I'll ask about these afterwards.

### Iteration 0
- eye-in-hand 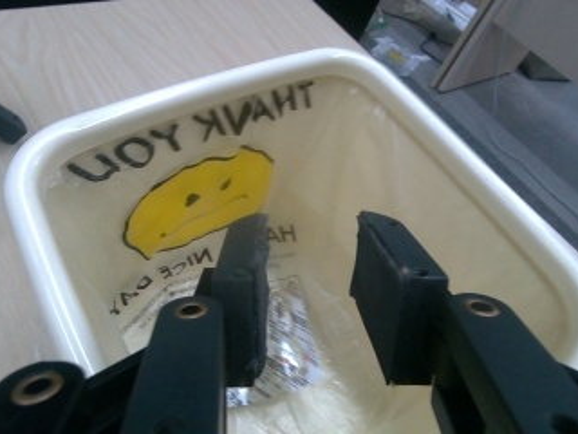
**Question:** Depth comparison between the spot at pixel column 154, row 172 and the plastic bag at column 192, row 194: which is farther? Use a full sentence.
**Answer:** Given the spot at pixel column 154, row 172 and the plastic bag at column 192, row 194, the farther one from the lens is the plastic bag at column 192, row 194.

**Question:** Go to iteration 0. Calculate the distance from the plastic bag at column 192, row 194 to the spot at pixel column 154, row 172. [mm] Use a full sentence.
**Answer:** The distance separating the plastic bag at column 192, row 194 and the spot at pixel column 154, row 172 is roughly 27 mm.

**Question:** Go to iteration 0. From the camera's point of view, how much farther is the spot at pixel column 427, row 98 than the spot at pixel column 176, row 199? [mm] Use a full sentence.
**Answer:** The difference in camera distance, the spot at pixel column 427, row 98 minus the spot at pixel column 176, row 199, is 1373 mm.


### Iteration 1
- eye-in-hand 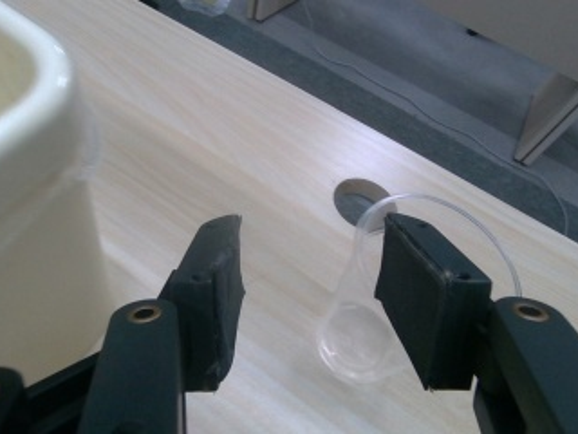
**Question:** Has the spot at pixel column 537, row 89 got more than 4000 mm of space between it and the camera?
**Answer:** No.

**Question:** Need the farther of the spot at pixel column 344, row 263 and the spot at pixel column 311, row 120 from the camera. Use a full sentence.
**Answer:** As for the spot at pixel column 344, row 263 and the spot at pixel column 311, row 120, the farther away is the spot at pixel column 311, row 120.

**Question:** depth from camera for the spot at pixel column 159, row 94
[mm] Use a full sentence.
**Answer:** The camera is separated from the spot at pixel column 159, row 94 by 311 mm.

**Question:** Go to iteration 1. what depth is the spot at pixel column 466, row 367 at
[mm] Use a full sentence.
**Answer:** The distance between the lens and the spot at pixel column 466, row 367 is 76 mm.

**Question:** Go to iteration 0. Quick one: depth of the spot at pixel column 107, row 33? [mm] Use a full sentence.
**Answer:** The spot at pixel column 107, row 33 has a depth from the camera of 374 mm.

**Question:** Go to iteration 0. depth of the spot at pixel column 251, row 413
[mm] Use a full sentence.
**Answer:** From where the picture was taken, the spot at pixel column 251, row 413 is about 217 mm away.

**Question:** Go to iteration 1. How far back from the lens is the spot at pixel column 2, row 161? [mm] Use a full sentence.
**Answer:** The distance between the lens and the spot at pixel column 2, row 161 is 83 mm.

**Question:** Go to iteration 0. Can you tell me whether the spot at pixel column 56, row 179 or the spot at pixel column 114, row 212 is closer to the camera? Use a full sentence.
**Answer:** Of the spot at pixel column 56, row 179 and the spot at pixel column 114, row 212, nearest the camera position is the spot at pixel column 56, row 179.

